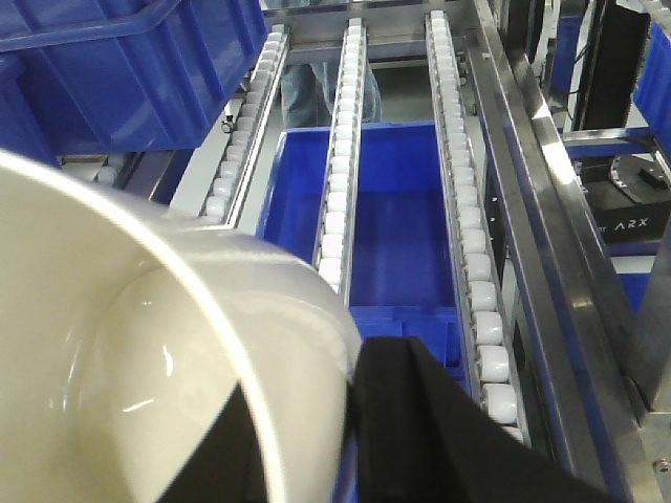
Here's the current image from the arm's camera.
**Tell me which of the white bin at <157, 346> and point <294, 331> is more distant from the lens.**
the white bin at <157, 346>

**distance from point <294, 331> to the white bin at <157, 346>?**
86 mm

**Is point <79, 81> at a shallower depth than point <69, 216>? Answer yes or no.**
no

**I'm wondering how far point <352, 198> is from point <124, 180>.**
313 mm

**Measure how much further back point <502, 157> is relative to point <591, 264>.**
164 mm

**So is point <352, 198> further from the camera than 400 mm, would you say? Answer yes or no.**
yes

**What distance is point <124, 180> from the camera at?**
692 mm

